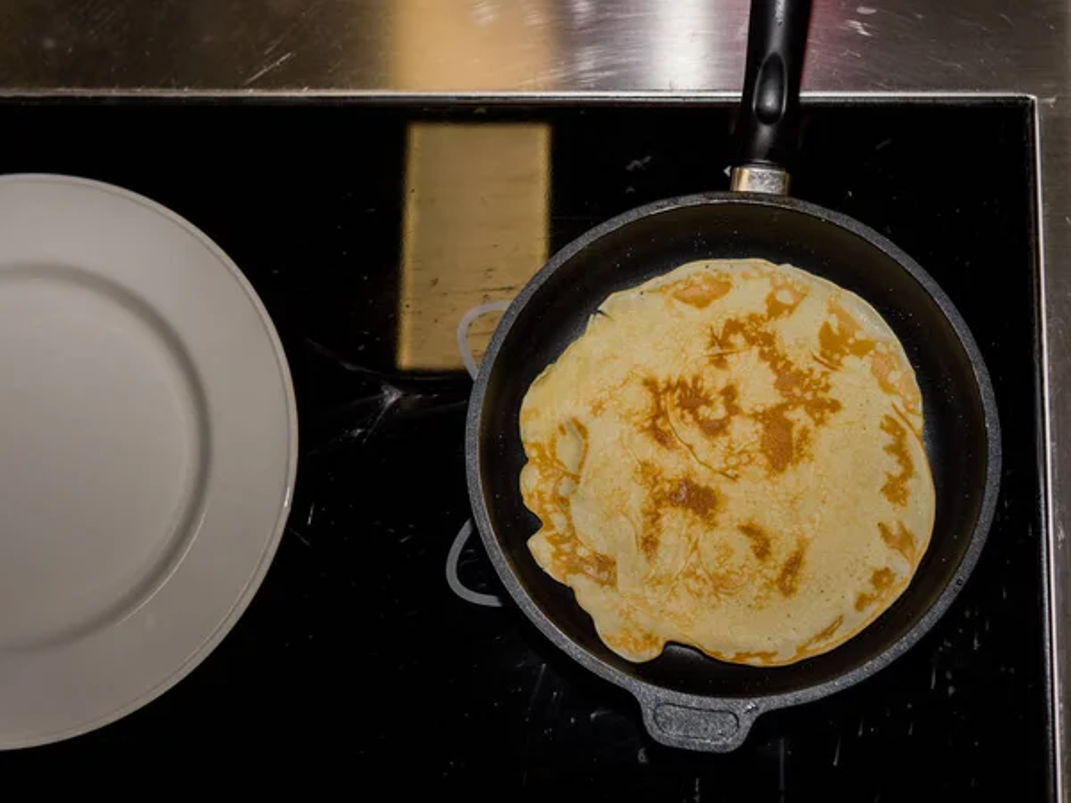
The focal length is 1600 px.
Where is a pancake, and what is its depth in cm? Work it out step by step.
Pixel: (730, 464)
Opposite edges: (523, 468), (927, 464)
Apparent size = √((927 - 523)² + (468 - 464)²) = 404 px
True size ≈ 22.2 cm
Distance = focal length · true size / apparent size = 1600 · 22.2 / 404 = 87.9 cm
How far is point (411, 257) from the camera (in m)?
0.918
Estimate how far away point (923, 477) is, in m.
0.870
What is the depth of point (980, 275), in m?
0.902
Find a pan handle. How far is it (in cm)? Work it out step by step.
Pixel: (698, 721)
Opposite edges: (643, 718), (750, 727)
Apparent size = √((750 - 643)² + (727 - 718)²) = 107 px
True size ≈ 5.4 cm
Distance = focal length · true size / apparent size = 1600 · 5.4 / 107 = 80.7 cm
